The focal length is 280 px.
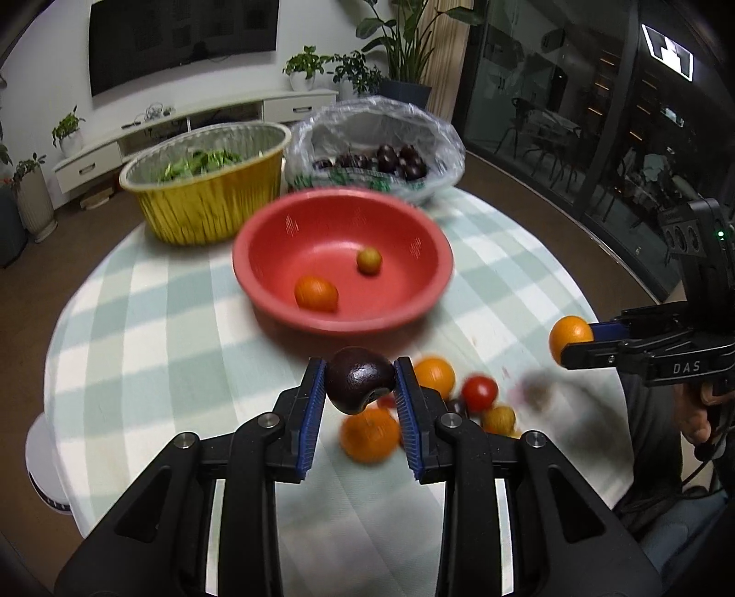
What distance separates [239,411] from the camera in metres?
0.189

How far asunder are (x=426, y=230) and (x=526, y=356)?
167 millimetres

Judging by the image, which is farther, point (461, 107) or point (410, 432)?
point (461, 107)

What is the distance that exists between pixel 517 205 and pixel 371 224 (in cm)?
172.7

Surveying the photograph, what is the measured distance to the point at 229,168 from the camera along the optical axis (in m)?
0.246

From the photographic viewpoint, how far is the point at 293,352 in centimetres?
23.2

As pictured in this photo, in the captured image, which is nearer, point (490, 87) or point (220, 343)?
point (220, 343)

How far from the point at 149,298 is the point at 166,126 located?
195.4 cm

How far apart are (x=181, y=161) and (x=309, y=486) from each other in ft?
1.526

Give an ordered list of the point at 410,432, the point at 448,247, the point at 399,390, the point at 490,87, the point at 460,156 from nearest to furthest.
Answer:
the point at 410,432, the point at 399,390, the point at 448,247, the point at 460,156, the point at 490,87

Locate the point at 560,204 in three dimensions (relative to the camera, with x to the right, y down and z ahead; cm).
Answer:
(156.3, -69.8, 170.8)

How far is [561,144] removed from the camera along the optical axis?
1.718m

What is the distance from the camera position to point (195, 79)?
1287 millimetres

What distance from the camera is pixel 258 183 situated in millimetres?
301

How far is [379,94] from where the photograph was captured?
175.3 centimetres

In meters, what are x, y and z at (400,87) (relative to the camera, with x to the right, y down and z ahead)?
(0.308, -1.502, 1.650)

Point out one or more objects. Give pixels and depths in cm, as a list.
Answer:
- dark purple plum (361, 379): 10.8 cm
- red bowl (432, 257): 26.0 cm
- small yellow-green fruit (369, 261): 28.8 cm
- yellow foil tub (207, 202): 26.9 cm

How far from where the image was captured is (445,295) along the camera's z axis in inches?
11.58
